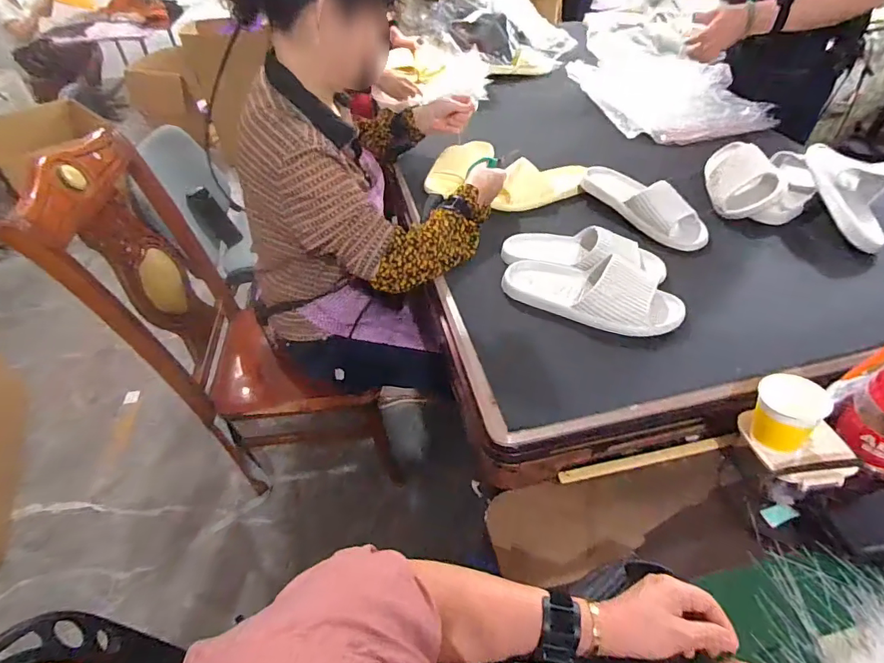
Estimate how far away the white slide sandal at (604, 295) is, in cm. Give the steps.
Endpoints: (508, 265), (682, 323)
True span ≈ 28.5 cm
Span in pixels = √((682 − 508)² + (323 − 265)²) = 183 px
Focal length ≈ 460 px
Depth = focal length × true span / span in pixels = 460 × 28.5 / 183 = 71.6 cm
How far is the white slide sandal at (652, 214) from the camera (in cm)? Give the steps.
Endpoints: (591, 166), (704, 247)
True span ≈ 26.4 cm
Span in pixels = √((704 − 591)² + (247 − 166)²) = 139 px
Depth = focal length × true span / span in pixels = 460 × 26.4 / 139 = 87.4 cm
